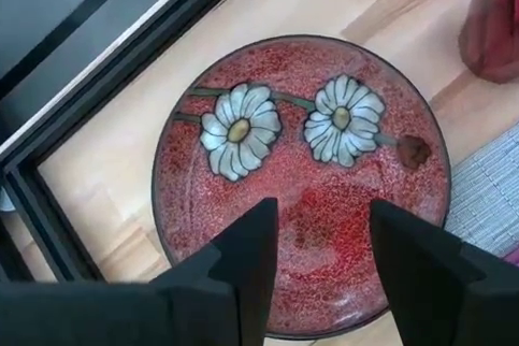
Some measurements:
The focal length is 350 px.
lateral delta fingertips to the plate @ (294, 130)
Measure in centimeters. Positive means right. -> -1.3
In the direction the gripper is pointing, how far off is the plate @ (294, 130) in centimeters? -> 16.1
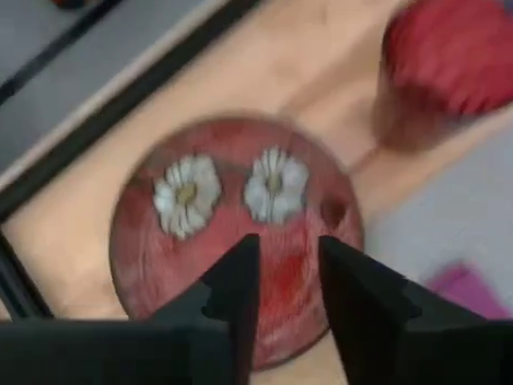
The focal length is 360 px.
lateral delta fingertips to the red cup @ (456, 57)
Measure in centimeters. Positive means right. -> +10.5
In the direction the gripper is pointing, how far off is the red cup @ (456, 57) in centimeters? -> 12.6
